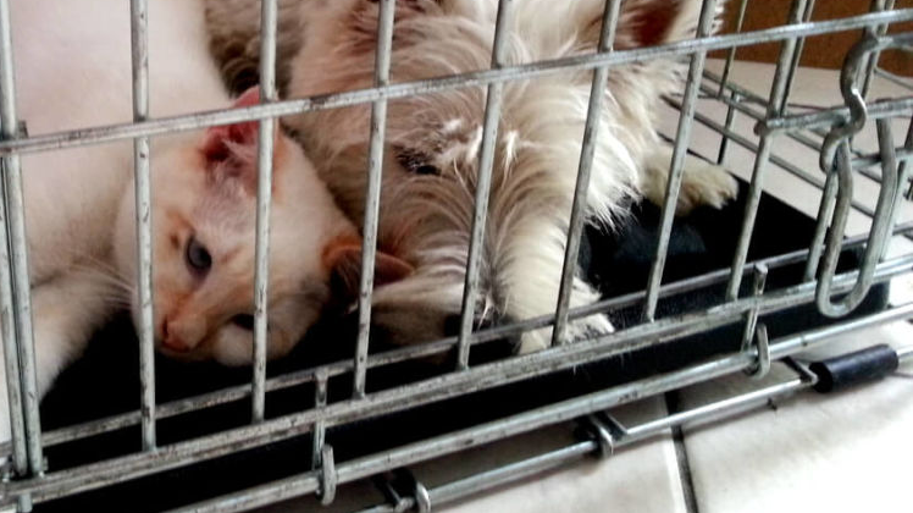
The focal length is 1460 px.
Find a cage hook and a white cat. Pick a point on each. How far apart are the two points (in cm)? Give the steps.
Cage hook: pixel (874, 233), depth ~ 70.2 cm
White cat: pixel (88, 203), depth ~ 71.9 cm
Difference in the image plane ~ 37.9 cm
Depth difference = 71.9 - 70.2 = 1.7 cm
Total distance = sqrt(difference in the image plane**2 + depth difference**2) = sqrt(37.9**2 + 1.7**2) = 37.9 cm
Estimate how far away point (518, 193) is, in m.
0.697
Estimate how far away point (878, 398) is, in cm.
73.4
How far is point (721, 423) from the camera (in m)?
0.717
